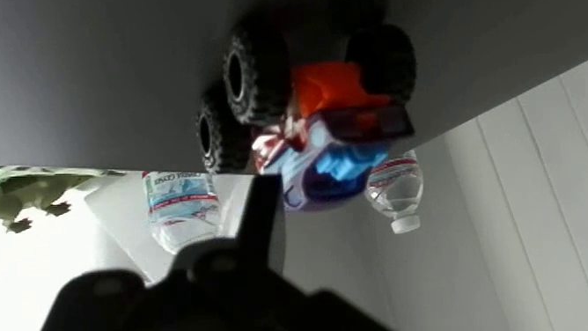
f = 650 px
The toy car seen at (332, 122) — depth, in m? around 0.170 metres
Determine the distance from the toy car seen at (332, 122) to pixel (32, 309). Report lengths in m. around 0.702 metres
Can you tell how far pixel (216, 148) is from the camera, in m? around 0.220 metres
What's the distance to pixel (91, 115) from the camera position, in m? around 0.212 metres
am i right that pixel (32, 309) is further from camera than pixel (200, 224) yes
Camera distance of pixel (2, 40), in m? around 0.160 metres
